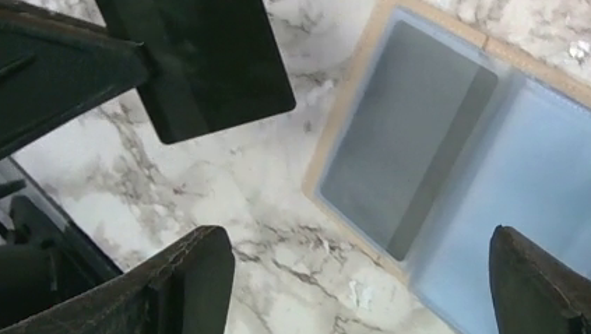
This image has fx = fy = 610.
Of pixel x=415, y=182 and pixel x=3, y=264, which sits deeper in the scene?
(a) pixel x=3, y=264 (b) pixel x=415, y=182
(a)
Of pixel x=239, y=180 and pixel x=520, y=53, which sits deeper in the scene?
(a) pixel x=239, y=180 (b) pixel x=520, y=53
(a)
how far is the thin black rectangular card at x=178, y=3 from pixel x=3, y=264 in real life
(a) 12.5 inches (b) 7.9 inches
(a)
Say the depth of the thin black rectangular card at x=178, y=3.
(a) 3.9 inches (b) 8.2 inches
(b)
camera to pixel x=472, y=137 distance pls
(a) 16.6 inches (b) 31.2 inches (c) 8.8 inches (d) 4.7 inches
(c)
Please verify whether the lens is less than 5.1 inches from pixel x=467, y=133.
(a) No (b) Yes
(a)
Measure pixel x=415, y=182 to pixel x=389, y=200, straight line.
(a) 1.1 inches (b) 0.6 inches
(b)
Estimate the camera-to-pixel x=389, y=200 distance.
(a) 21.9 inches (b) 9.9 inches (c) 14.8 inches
(b)
